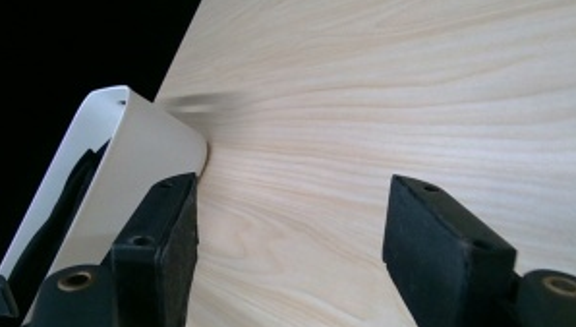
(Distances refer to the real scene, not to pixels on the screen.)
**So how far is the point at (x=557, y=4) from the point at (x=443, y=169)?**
3.7 in or so.

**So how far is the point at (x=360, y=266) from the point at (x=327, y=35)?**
7.8 in or so.

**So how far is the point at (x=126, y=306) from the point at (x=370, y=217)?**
7.3 in or so.

